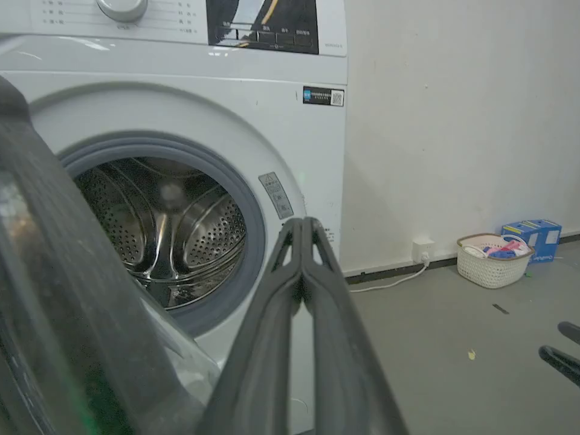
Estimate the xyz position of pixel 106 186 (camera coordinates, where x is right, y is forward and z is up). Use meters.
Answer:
(-0.439, 0.728, 0.074)

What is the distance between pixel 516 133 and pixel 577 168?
52.5 cm

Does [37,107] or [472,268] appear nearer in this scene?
[37,107]

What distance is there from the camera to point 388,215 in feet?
3.91

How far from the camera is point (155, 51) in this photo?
362mm

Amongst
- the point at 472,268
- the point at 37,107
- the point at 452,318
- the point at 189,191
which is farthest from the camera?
the point at 472,268

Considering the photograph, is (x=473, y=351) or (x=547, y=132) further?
(x=547, y=132)

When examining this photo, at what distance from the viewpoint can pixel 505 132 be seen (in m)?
1.19

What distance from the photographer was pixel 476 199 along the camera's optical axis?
1275mm

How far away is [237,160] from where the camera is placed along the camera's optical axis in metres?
0.44

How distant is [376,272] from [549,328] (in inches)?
24.87

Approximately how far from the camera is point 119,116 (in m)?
0.38

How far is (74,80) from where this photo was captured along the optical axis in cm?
35.0

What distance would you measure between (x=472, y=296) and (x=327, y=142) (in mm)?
1061

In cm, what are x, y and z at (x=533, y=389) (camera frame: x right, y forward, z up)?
(65.5, 73.4, -46.7)

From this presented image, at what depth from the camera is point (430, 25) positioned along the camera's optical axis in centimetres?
96.4

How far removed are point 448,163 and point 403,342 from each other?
732 millimetres

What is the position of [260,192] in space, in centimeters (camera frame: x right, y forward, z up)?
(-4.6, 46.6, 3.9)

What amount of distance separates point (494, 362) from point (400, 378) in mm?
304

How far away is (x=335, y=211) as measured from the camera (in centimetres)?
49.0

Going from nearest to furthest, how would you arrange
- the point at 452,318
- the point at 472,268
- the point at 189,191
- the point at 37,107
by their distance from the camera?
the point at 37,107 → the point at 189,191 → the point at 452,318 → the point at 472,268

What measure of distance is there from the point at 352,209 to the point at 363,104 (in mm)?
389

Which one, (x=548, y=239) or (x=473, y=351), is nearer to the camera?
(x=473, y=351)
